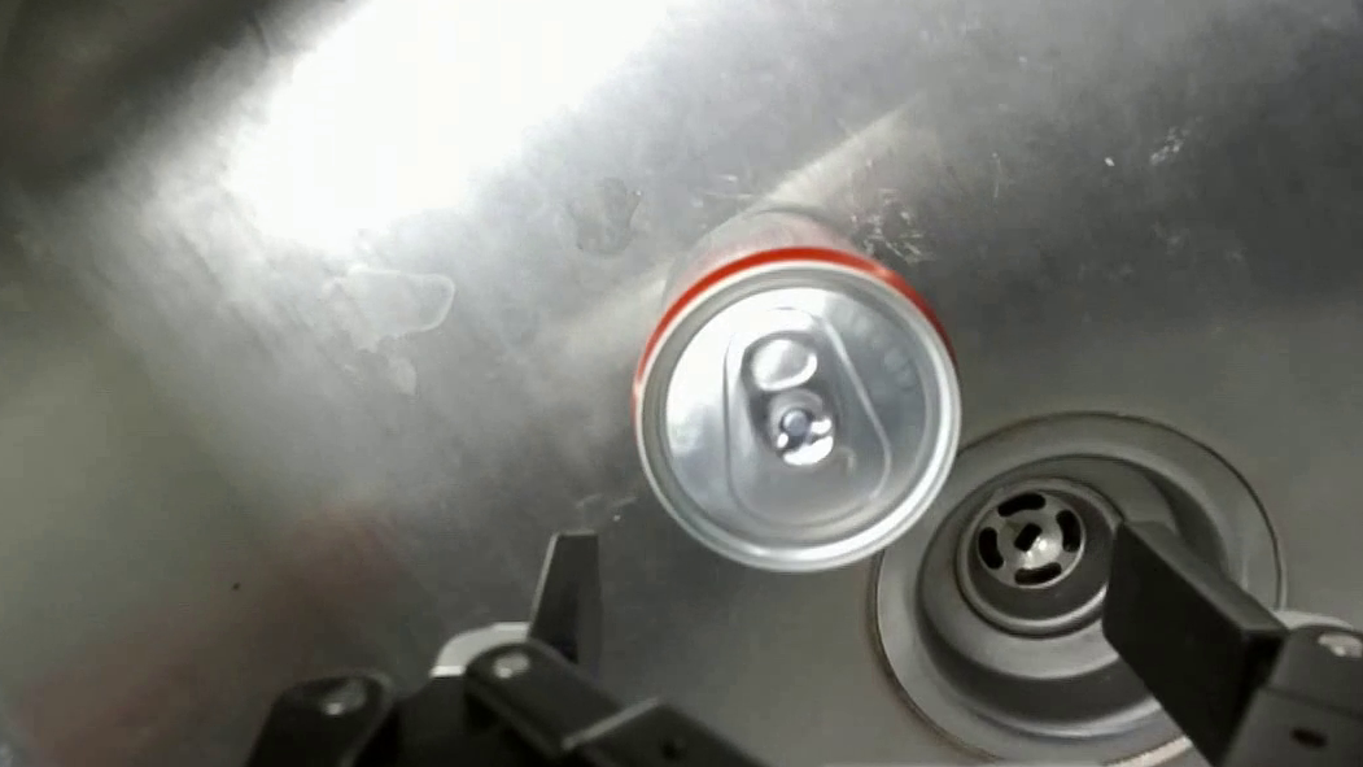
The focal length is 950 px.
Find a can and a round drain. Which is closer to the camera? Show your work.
Can: pixel (796, 387), depth ≈ 16.2 cm
Round drain: pixel (1009, 672), depth ≈ 27.4 cm
Compare the depths: 16.2 < 27.4
Closer: can
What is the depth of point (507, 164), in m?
0.244
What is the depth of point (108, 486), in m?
0.210
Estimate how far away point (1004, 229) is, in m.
0.241
